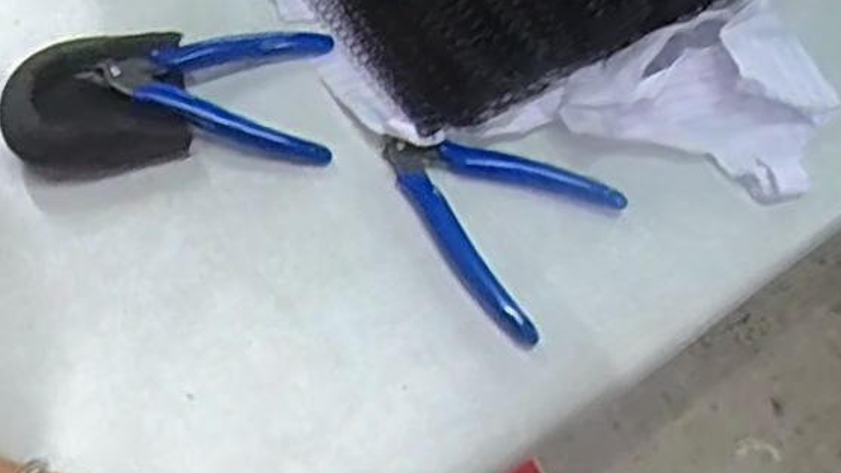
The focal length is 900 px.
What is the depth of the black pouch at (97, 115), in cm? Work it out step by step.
Endpoints: (0, 125), (190, 125)
Real size ≈ 9.0 cm
Apparent size = 190 - 0 = 190 px
Depth = focal length * real size / apparent size = 900 * 9.0 / 190 = 42.6 cm
